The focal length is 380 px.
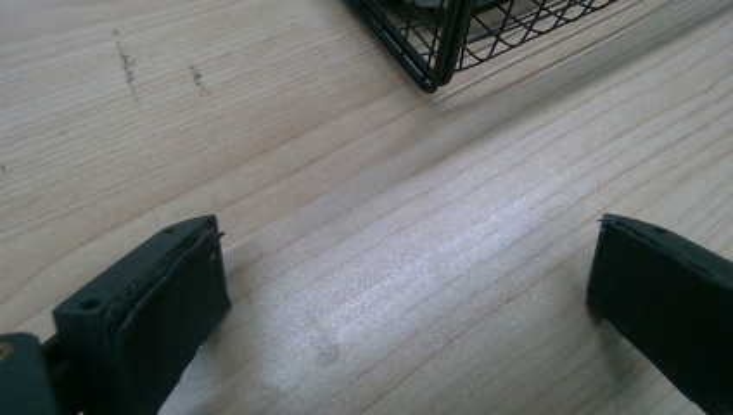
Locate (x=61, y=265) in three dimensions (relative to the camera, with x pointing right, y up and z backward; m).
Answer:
(-0.084, -0.016, -0.102)

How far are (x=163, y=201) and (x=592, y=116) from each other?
138 millimetres

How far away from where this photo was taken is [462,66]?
0.132 metres

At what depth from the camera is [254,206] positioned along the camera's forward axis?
11.0 centimetres

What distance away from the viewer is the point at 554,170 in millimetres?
114

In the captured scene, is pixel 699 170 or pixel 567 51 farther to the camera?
pixel 567 51

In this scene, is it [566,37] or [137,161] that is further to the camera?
[566,37]

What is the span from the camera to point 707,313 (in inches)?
2.37

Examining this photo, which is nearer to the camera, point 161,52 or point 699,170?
point 699,170

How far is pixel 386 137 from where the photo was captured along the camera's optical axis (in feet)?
0.394

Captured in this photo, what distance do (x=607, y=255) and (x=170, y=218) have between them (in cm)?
11.2

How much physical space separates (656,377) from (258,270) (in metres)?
0.101

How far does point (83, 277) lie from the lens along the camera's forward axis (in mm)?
101

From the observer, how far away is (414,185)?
11.2 centimetres

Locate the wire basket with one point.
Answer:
[431,52]

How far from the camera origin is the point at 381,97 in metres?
0.127

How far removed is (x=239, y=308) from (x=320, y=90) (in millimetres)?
76

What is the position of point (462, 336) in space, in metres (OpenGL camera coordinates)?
(0.024, -0.032, -0.093)
